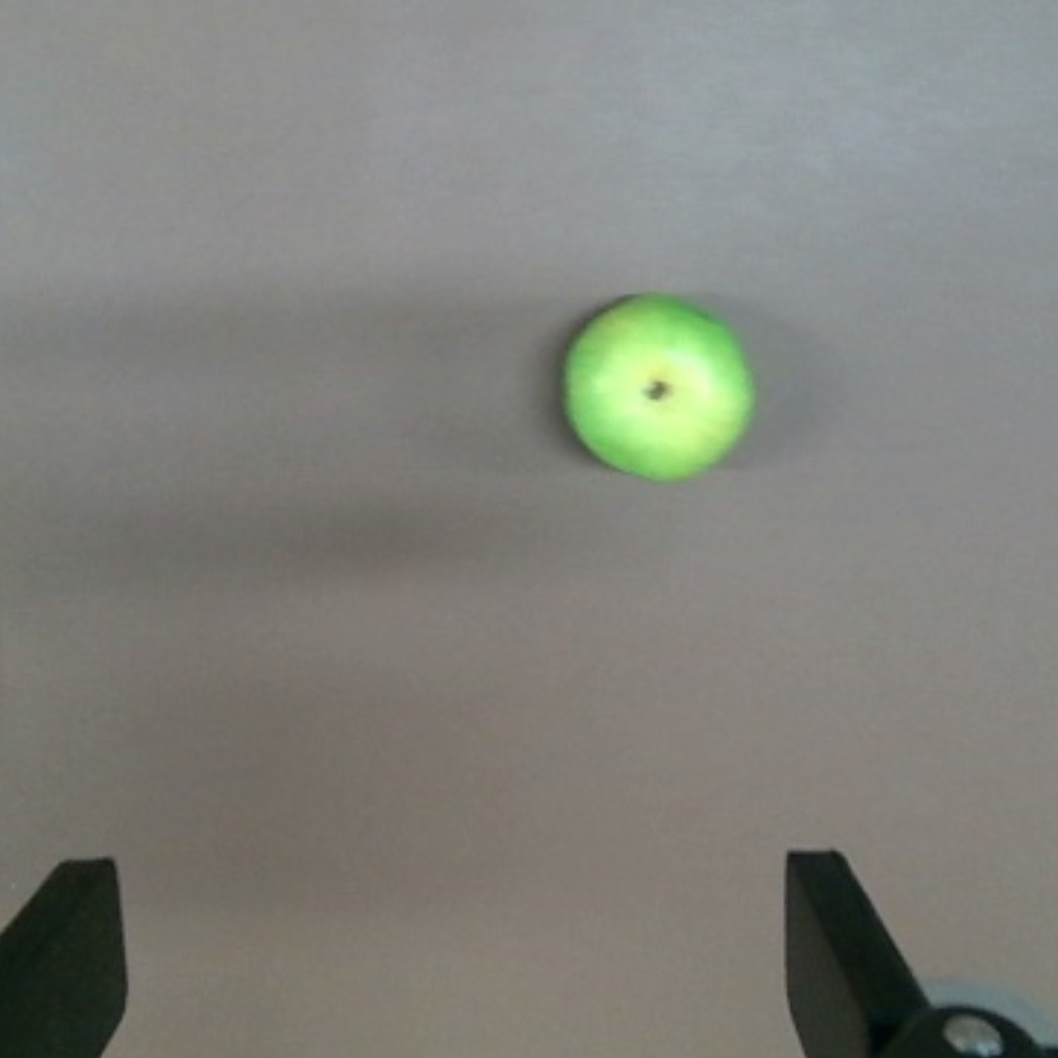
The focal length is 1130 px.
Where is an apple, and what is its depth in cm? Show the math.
Position in the image: (660, 386)
Edges: (571, 344), (743, 430)
Apparent span = √((743 − 571)² + (430 − 344)²) = 192 px
True span ≈ 7.9 cm
Distance from the camera = focal length × true span ÷ apparent span = 1130 × 7.9 ÷ 192 = 46.5 cm
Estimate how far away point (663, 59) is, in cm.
48.5
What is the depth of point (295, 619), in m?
0.552
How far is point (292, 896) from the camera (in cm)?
58.7
